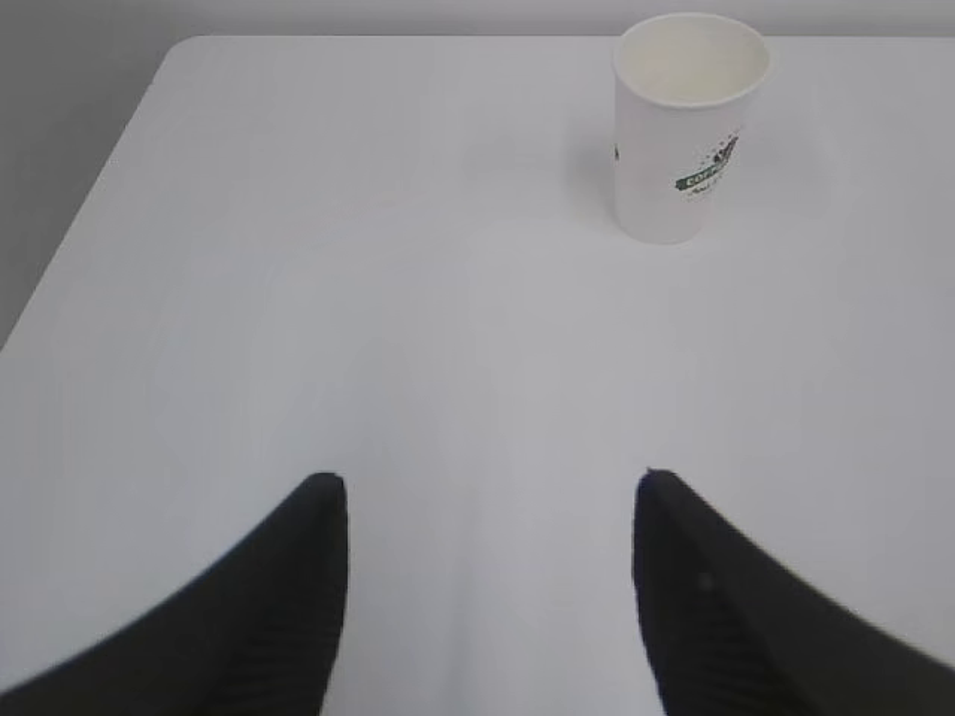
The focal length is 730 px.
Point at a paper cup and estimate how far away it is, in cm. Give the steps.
Position in the image: (687, 126)
Endpoints: (614, 129), (742, 129)
Span in the image = 742 - 614 = 128 px
Real span ~ 6.9 cm
Distance from the camera = focal length * real span / span in the image = 730 * 6.9 / 128 = 39.4 cm
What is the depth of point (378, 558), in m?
0.355
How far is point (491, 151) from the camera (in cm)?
53.6
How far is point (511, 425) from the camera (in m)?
0.396
